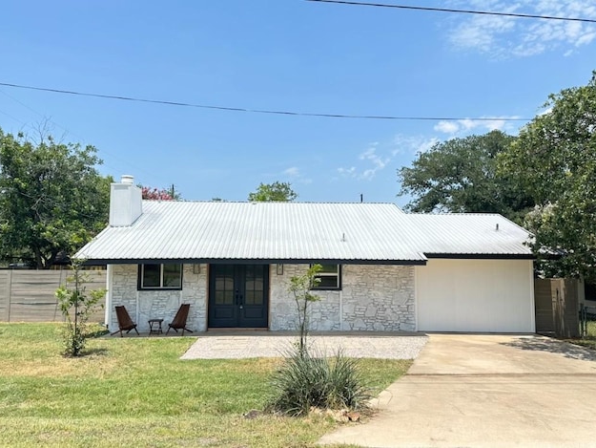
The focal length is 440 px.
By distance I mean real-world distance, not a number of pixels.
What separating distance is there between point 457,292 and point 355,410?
8.91 m

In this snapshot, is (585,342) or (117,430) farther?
(585,342)

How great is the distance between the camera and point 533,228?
13.4 metres

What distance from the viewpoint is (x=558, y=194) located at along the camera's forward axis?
10.5 metres

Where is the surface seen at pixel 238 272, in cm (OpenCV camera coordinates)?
(-180, 149, 1336)

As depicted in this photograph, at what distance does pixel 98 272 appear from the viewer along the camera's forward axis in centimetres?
1501

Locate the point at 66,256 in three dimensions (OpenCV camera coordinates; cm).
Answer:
(-1046, 147, 1978)

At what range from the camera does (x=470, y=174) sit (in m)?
28.9

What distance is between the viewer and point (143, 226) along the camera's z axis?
48.1ft

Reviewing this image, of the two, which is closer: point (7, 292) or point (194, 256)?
point (194, 256)

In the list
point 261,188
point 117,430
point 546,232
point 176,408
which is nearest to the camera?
point 117,430

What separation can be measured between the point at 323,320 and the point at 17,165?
50.8 feet

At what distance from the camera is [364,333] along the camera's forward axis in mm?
12774

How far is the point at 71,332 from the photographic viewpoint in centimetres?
975

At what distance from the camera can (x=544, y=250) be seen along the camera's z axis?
12781 millimetres

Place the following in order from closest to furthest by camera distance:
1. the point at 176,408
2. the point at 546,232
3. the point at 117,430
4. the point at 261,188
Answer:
the point at 117,430 < the point at 176,408 < the point at 546,232 < the point at 261,188

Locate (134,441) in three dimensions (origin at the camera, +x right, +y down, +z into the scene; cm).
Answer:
(-173, 230, 463)

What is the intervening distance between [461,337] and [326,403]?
8.09 m

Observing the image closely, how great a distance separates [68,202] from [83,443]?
721 inches

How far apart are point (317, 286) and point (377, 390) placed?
627cm

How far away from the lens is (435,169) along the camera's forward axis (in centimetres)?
3083

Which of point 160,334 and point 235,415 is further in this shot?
point 160,334

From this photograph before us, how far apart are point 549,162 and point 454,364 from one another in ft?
18.3
